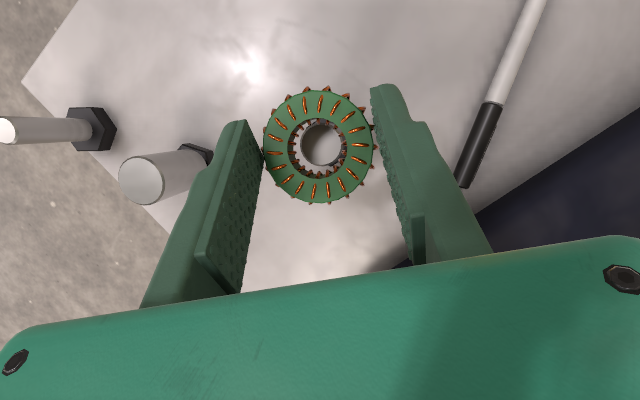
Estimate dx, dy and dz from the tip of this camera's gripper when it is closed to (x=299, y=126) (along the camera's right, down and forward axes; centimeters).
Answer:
(-0.5, 0.7, -0.7)

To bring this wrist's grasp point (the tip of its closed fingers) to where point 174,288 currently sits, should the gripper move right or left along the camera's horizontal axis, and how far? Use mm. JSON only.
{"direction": "left", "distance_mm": 31}

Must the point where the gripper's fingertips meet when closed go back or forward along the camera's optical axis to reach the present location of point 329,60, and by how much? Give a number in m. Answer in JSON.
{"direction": "forward", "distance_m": 0.068}

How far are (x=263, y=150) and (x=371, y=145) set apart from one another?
46 millimetres

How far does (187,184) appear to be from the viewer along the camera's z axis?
0.200 m

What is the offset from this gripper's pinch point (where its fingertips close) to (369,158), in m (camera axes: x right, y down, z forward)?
(0.024, 0.021, -0.009)

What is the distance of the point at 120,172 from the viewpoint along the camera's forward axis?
6.85 inches

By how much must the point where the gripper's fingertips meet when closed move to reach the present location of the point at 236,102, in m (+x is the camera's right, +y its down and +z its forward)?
(-0.056, -0.031, 0.081)

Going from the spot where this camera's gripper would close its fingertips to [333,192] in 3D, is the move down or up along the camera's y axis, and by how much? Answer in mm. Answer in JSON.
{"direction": "down", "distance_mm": 35}

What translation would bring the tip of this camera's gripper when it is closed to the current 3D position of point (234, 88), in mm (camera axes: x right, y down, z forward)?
(-57, -40, 79)

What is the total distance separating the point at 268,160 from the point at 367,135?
0.144 feet

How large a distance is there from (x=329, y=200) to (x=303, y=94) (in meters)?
0.046

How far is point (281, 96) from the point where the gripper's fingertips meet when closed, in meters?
0.087

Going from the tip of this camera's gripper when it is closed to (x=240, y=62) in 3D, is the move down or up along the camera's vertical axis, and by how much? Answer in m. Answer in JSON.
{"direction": "up", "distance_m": 0.057}

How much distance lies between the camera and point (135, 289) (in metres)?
0.794

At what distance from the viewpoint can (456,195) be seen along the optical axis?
7.3cm

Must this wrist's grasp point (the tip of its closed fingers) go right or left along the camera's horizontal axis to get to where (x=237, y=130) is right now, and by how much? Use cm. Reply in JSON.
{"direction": "left", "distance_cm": 2.9}

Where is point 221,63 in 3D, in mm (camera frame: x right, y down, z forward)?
(-68, -95, 218)

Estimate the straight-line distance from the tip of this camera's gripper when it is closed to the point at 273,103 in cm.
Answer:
8.9

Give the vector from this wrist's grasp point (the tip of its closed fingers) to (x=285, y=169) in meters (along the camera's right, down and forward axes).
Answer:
(-0.012, 0.025, -0.004)
